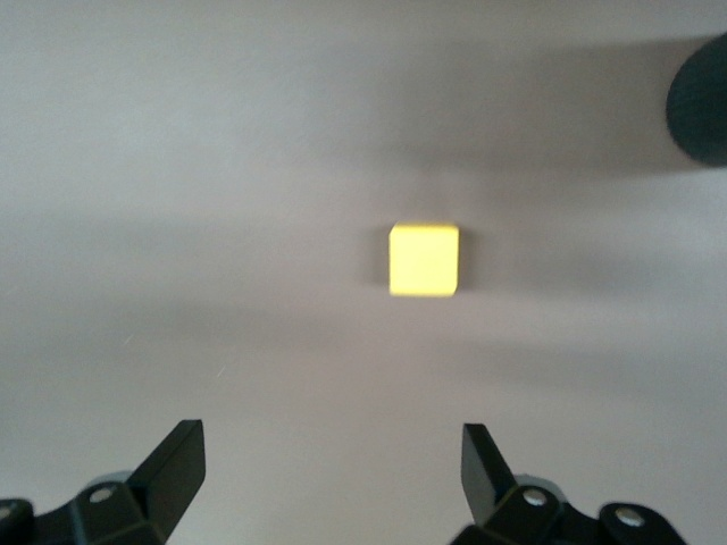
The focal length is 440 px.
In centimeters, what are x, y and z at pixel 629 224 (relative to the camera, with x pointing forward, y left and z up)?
(35.3, -21.4, 4.1)

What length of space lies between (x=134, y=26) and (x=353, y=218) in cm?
24.9

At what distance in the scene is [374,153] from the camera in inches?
14.49

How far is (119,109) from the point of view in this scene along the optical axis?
38.8cm

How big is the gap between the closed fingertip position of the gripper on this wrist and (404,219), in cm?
24.2

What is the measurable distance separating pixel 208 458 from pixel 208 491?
40mm

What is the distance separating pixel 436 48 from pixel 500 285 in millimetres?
200

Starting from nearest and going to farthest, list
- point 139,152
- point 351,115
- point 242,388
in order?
point 351,115 → point 139,152 → point 242,388

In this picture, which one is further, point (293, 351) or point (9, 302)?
point (9, 302)

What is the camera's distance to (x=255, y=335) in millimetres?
417

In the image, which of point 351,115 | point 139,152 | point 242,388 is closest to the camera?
point 351,115

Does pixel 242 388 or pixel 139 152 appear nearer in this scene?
pixel 139 152

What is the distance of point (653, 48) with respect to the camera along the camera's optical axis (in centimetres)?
32.5

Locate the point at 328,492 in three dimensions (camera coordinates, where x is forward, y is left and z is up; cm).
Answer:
(44.3, 3.8, -22.1)

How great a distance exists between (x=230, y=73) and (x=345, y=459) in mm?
371

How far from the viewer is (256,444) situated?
0.442 m

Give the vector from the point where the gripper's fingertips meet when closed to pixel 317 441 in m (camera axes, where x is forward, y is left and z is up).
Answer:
(0.269, 0.037, -0.105)

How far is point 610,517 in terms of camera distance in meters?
0.096

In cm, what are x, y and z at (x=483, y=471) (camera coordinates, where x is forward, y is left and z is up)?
(11.9, -3.2, -5.4)

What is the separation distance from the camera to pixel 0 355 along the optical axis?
18.13 inches

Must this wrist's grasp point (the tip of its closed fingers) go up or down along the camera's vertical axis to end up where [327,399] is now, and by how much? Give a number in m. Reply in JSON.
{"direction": "down", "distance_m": 0.060}

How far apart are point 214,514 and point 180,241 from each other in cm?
29.6

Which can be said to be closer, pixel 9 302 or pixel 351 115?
pixel 351 115

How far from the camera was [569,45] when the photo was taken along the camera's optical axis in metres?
0.332

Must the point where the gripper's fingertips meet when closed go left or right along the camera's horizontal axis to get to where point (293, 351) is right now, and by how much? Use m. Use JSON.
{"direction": "left", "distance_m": 0.058}

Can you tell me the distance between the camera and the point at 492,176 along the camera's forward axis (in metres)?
0.360

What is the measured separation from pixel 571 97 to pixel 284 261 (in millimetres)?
272
